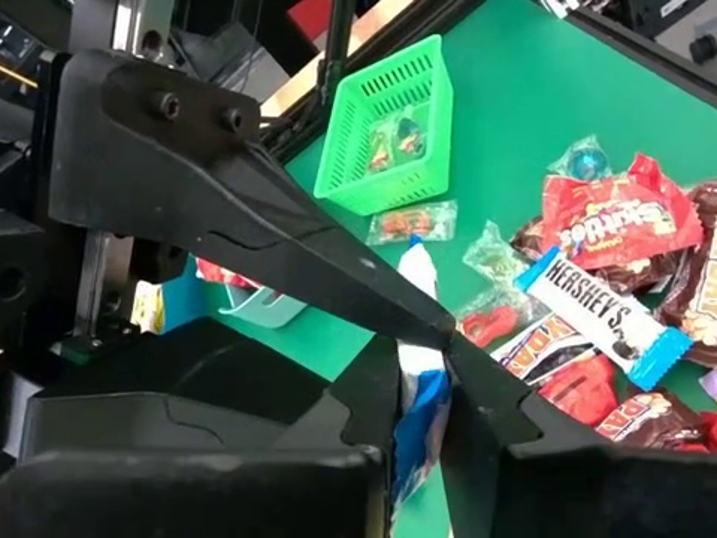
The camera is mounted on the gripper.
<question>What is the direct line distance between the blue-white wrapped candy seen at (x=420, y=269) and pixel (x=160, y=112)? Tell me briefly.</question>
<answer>About 6.7 centimeters, straight-line.</answer>
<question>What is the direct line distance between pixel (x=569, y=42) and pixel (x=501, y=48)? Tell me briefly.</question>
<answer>About 6.7 centimeters, straight-line.</answer>
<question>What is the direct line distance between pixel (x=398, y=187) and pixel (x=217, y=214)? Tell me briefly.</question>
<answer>About 31.0 centimeters, straight-line.</answer>
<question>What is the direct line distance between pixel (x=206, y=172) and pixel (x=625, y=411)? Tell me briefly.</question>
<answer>About 23.5 centimeters, straight-line.</answer>
